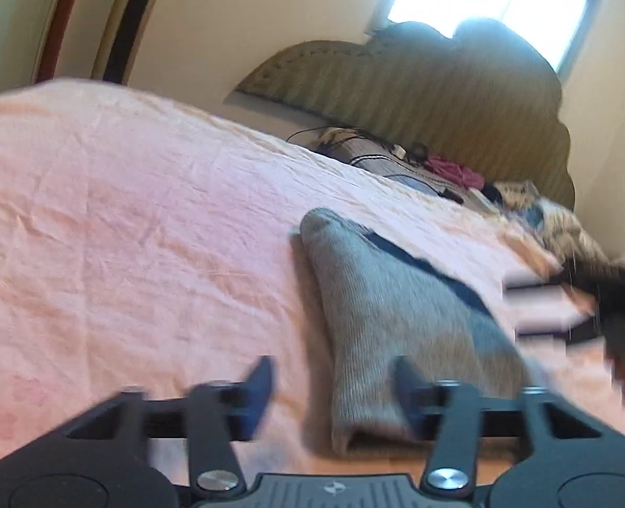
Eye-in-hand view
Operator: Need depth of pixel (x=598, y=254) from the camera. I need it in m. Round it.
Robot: 1.4 m
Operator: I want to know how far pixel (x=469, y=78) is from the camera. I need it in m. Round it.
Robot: 1.5 m
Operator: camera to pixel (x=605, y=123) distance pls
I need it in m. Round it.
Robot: 1.8 m
